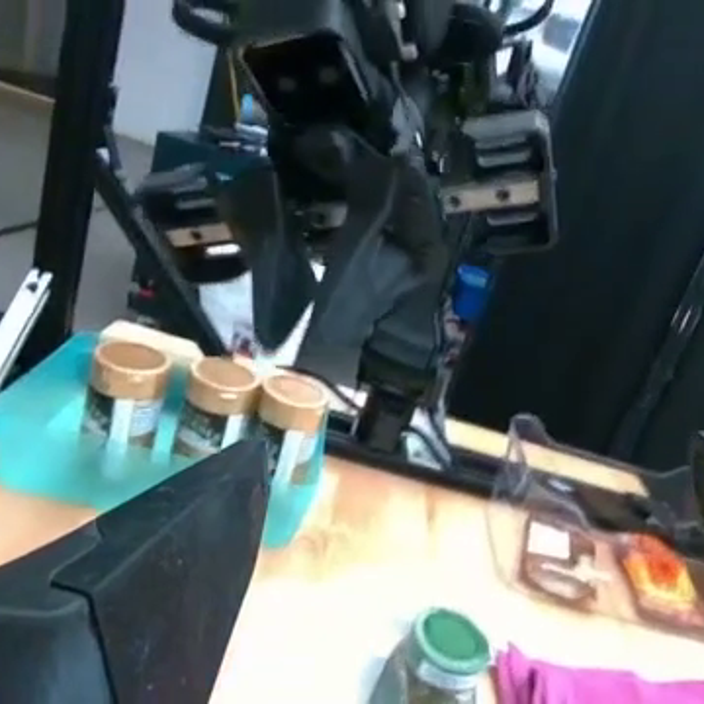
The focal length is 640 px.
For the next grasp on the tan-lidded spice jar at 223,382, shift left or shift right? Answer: left
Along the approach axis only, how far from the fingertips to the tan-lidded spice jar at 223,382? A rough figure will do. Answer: roughly 0.37 meters
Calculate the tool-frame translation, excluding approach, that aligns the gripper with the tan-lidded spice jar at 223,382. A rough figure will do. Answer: left: 0.16 meters and down: 0.14 meters
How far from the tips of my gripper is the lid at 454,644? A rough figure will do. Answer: roughly 0.25 meters
